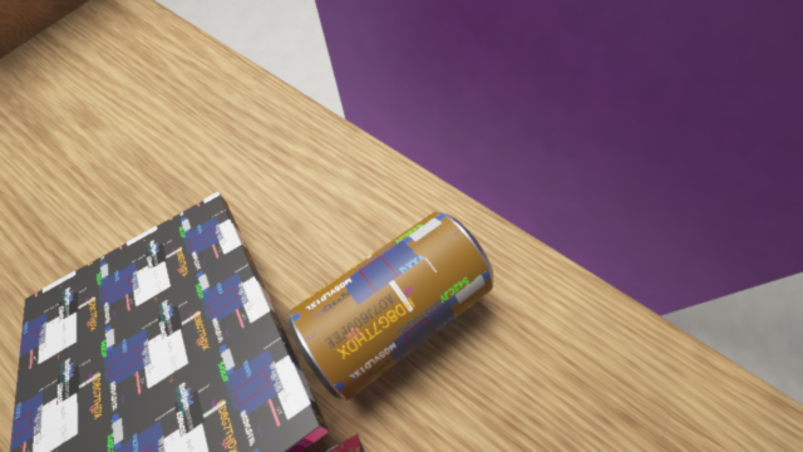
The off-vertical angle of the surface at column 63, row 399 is 73 degrees.
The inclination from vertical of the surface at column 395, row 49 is 0 degrees.
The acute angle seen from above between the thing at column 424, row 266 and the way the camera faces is 58 degrees.
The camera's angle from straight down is 24 degrees.
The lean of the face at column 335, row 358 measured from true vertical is 65 degrees.
